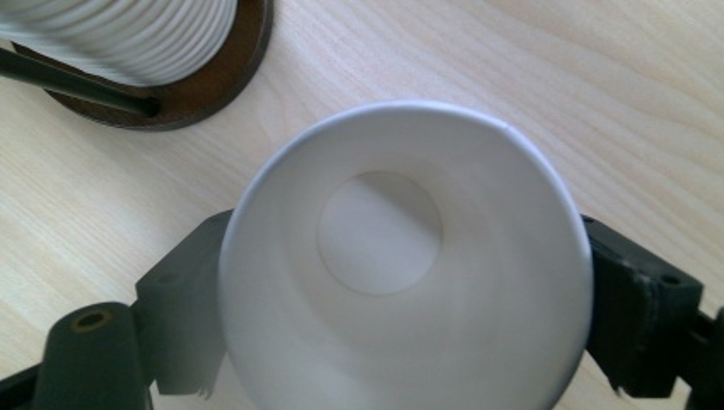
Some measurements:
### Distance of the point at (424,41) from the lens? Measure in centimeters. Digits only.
15.9

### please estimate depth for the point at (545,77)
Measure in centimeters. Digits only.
16.0

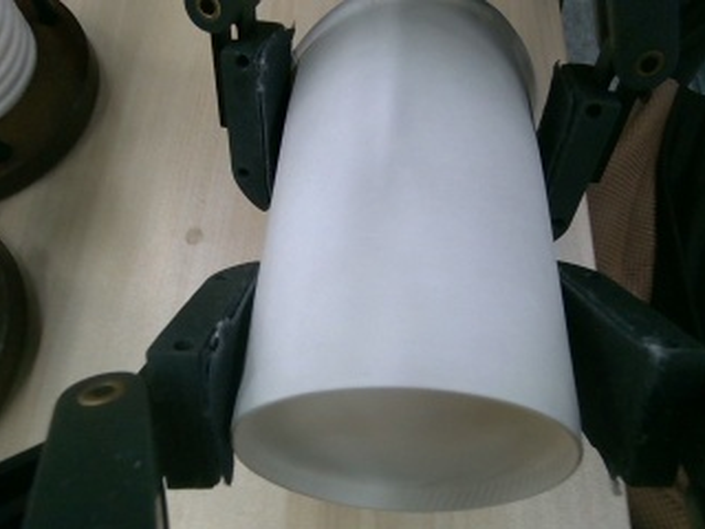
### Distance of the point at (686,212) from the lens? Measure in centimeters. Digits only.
24.8

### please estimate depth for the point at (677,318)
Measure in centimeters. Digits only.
23.1

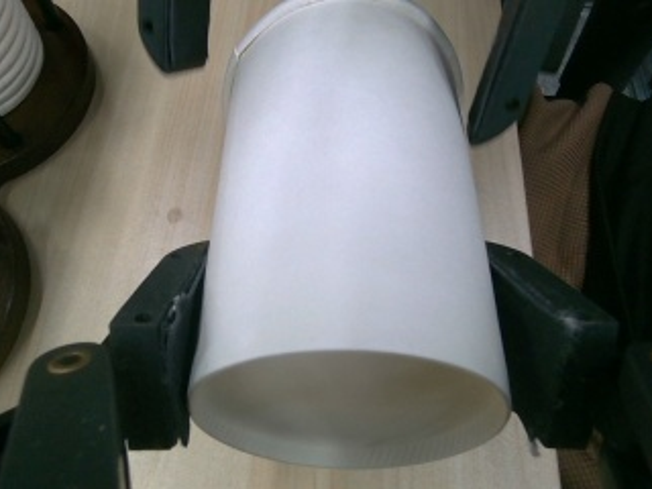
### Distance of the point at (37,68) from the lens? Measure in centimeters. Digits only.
18.2

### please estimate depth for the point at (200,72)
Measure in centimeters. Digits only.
20.9

